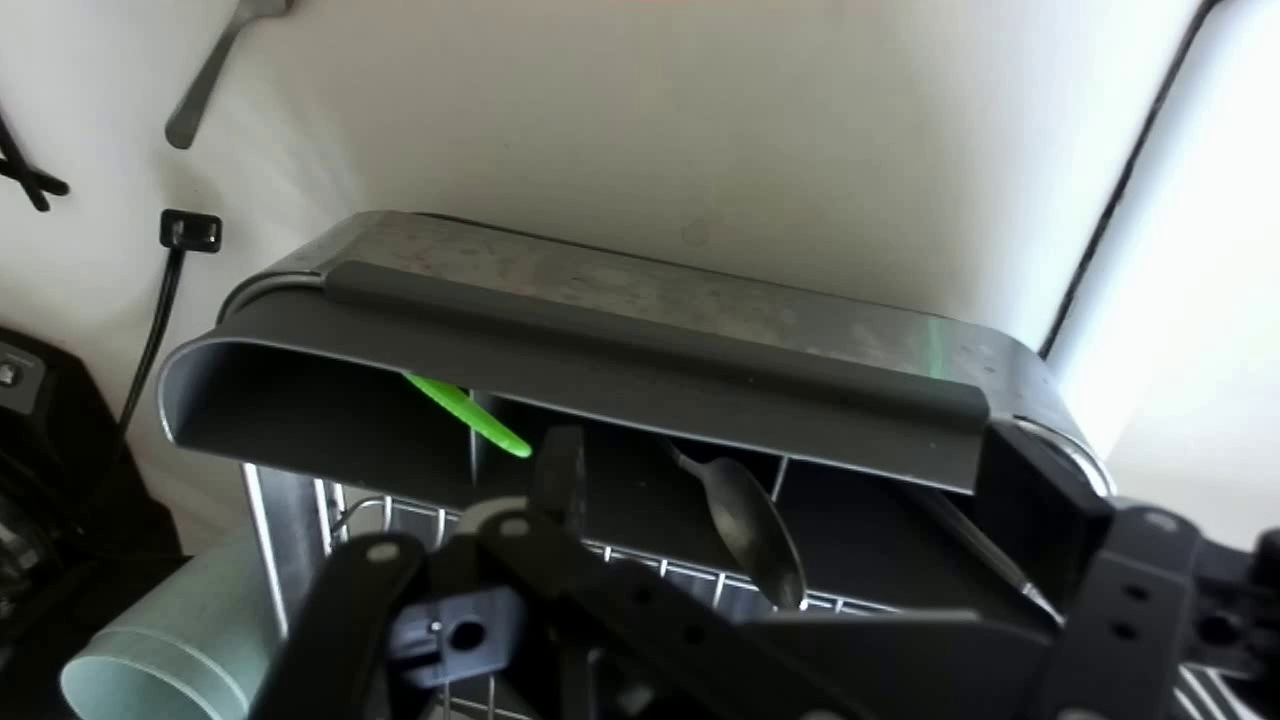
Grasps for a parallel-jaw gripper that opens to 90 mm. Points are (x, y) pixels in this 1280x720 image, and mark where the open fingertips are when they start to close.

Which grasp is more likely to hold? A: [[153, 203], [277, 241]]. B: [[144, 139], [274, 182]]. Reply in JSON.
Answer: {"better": "A", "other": "misses"}

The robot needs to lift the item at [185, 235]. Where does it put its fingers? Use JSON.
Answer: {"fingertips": [[175, 204], [254, 231]]}

